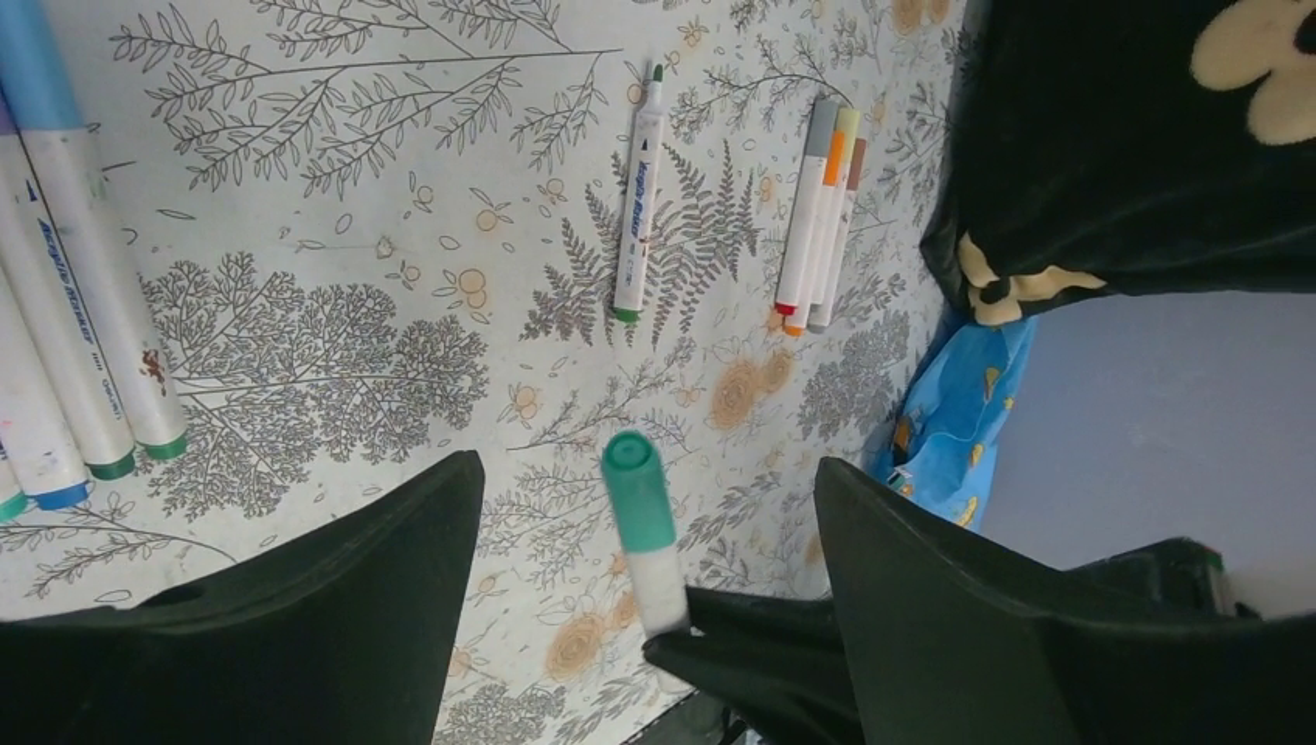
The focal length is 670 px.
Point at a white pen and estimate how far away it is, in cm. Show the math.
Position in the image: (651, 117)
Opposite edges: (624, 321), (657, 66)
Apparent size = √((657 - 624)² + (321 - 66)²) = 257 px
Physical size ≈ 11.2 cm
Distance = focal length · physical size / apparent size = 670 · 11.2 / 257 = 29.2 cm
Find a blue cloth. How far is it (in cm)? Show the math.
Position in the image: (935, 464)
Opposite edges: (912, 385), (1001, 423)
Apparent size = √((1001 - 912)² + (423 - 385)²) = 97 px
Physical size ≈ 8.6 cm
Distance = focal length · physical size / apparent size = 670 · 8.6 / 97 = 59.4 cm
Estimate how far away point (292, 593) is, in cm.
7.3
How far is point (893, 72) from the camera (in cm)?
42.0
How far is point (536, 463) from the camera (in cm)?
31.3
